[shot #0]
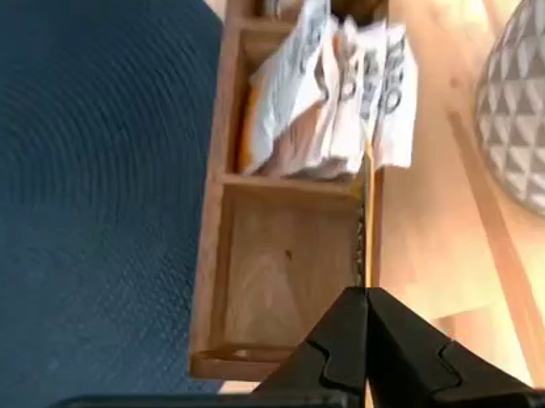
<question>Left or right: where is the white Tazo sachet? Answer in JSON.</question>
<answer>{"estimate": "right"}</answer>
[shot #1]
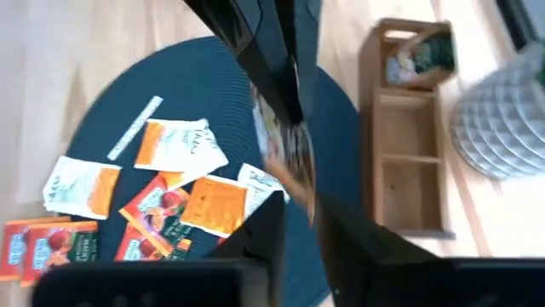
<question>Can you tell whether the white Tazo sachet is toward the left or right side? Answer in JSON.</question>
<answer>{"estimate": "left"}</answer>
